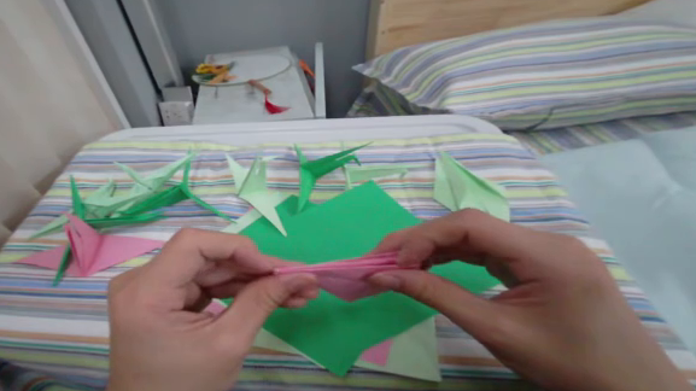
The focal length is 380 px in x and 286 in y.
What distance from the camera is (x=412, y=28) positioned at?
3.381 feet

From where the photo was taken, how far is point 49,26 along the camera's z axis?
424 mm

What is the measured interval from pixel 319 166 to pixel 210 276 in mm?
215

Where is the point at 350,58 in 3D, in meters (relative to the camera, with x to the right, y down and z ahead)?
(0.002, -0.579, 1.258)

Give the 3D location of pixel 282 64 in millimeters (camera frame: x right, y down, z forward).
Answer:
(-159, -426, 921)

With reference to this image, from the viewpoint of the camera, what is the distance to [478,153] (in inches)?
16.93

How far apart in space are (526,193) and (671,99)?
0.628 metres

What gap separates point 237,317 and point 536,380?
0.418 feet

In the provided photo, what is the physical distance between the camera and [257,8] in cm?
104.5

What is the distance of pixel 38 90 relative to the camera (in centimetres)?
37.6

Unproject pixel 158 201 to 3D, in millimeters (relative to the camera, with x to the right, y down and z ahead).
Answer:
(-172, 7, 322)

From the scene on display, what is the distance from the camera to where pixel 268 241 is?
0.312m

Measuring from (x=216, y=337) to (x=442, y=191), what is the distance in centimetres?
27.4

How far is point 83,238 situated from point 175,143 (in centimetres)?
19.8

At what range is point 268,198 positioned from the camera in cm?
34.5

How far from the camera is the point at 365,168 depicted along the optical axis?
38.0 cm

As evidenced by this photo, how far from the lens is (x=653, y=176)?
552 millimetres
